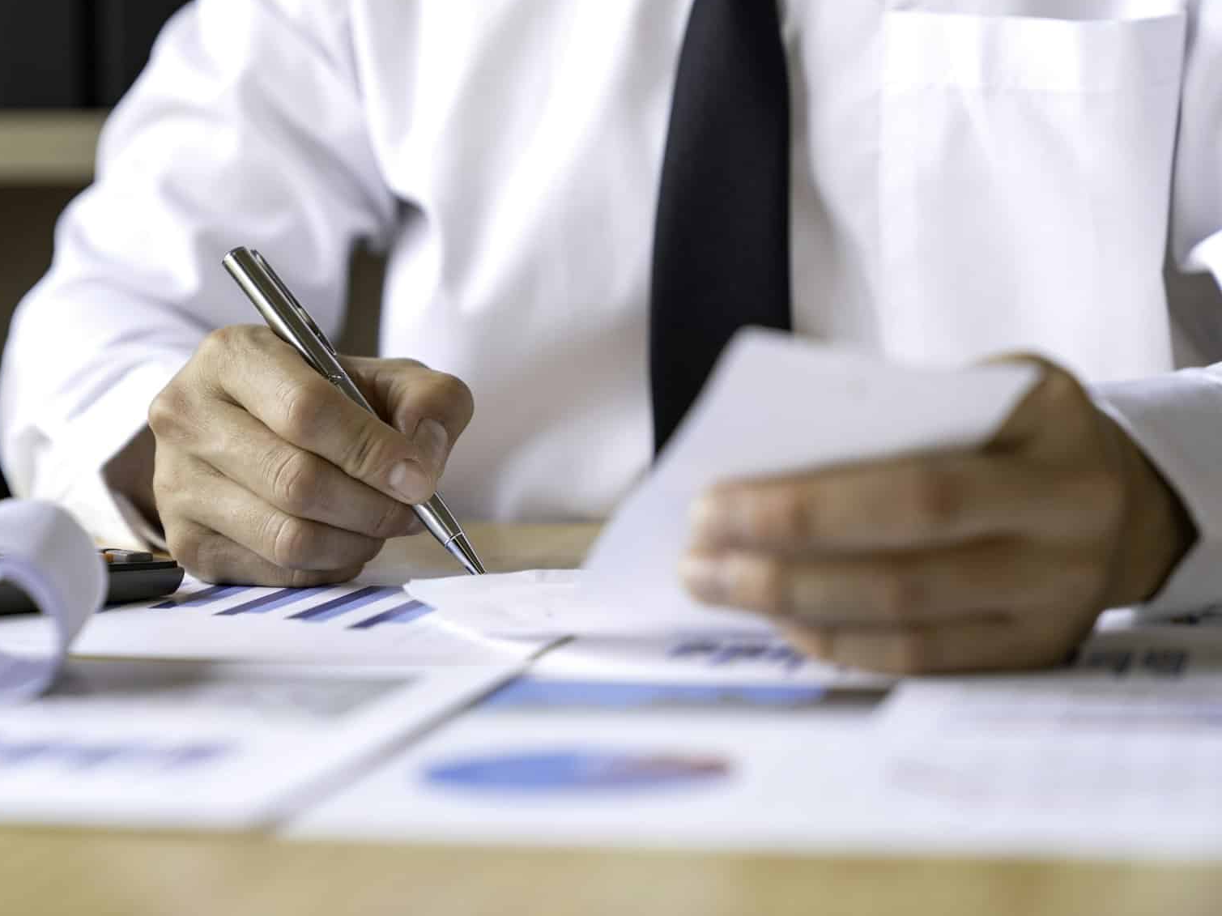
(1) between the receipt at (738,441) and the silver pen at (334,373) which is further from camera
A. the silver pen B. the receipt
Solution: A.
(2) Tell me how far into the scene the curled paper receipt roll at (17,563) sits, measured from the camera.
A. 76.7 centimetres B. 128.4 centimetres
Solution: A.
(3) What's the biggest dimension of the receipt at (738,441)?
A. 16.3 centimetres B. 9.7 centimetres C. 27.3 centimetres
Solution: A.
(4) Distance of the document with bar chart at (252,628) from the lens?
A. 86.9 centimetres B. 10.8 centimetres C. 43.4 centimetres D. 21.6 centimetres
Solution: A.
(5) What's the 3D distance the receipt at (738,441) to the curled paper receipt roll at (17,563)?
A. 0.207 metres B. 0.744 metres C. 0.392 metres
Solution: A.
